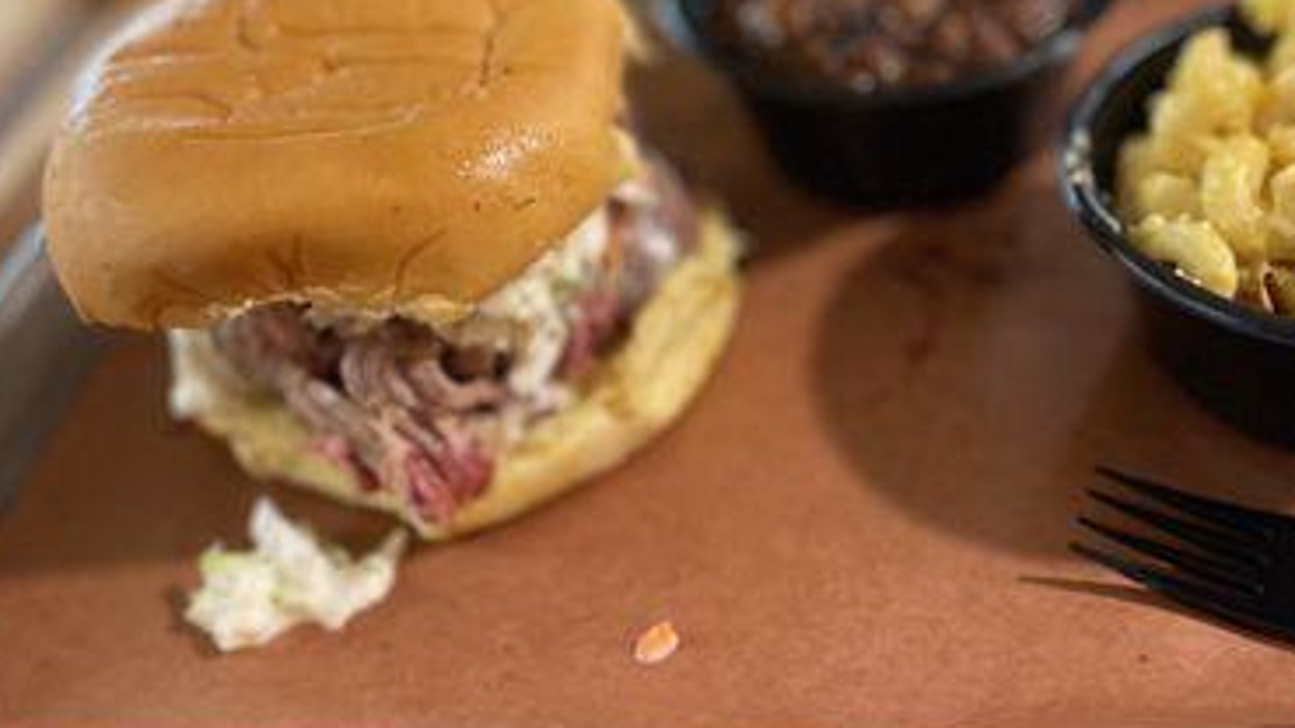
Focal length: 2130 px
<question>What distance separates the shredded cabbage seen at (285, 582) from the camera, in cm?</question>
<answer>Maybe 36.8cm.</answer>
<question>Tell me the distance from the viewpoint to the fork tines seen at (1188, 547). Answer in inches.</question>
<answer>Approximately 13.9in.</answer>
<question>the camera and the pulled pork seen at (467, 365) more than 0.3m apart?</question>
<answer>Yep</answer>
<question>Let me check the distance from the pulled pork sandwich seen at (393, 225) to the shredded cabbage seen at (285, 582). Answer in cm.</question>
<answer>6.9cm</answer>
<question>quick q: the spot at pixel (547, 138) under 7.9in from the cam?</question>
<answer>Nope</answer>
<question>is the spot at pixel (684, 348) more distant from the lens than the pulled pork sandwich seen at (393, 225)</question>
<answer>Yep</answer>
